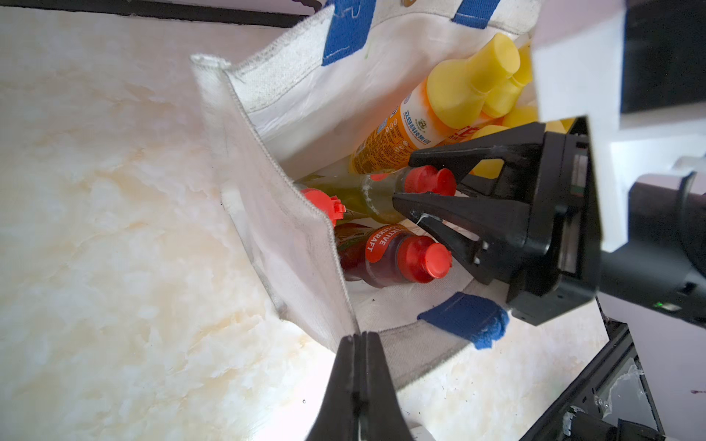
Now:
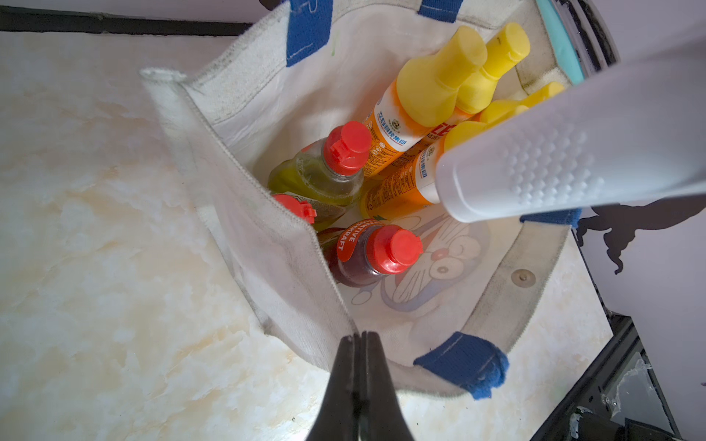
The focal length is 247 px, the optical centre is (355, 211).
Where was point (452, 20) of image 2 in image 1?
[483, 26]
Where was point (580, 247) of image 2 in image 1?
hidden
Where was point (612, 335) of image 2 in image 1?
[608, 340]
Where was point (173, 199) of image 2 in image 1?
[196, 184]
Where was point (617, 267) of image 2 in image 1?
hidden
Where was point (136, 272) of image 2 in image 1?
[161, 252]
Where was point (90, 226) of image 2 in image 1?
[118, 206]
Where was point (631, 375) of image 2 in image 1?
[623, 379]
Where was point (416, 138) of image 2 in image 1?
[440, 138]
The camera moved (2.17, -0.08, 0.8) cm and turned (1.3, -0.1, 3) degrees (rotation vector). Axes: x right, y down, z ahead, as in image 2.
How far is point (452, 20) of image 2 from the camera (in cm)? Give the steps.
In image 1: (483, 26)
Lens distortion: small, but non-square pixels can throw off triangulation
Estimated depth ≈ 21.1 cm
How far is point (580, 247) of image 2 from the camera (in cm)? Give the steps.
In image 1: hidden, so can't triangulate
Estimated depth ≈ 65.4 cm
